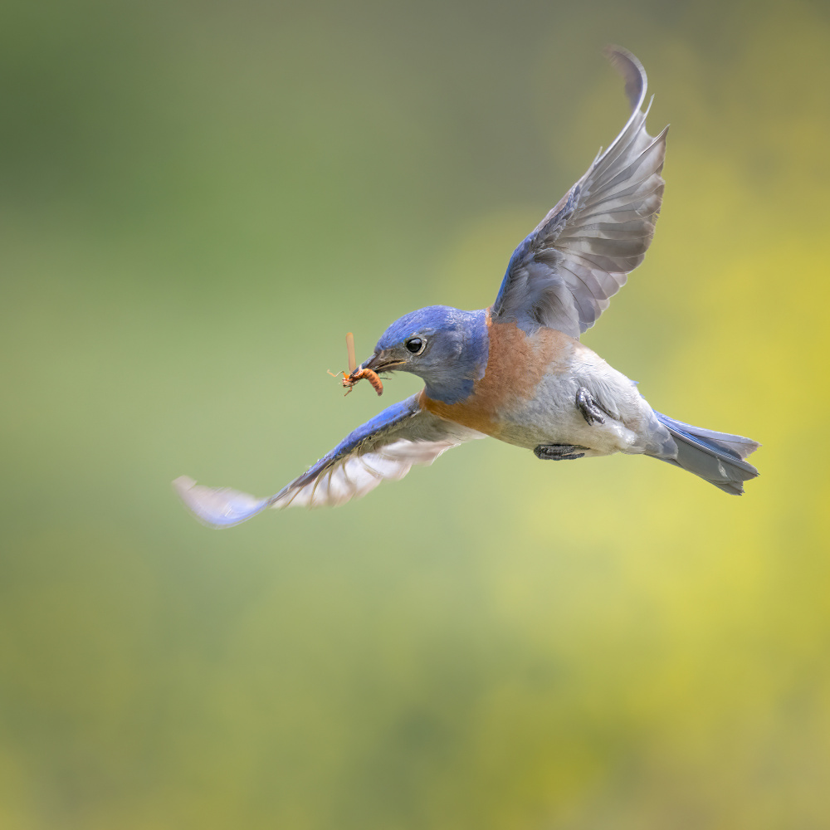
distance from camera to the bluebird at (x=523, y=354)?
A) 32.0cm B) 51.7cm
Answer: B) 51.7cm
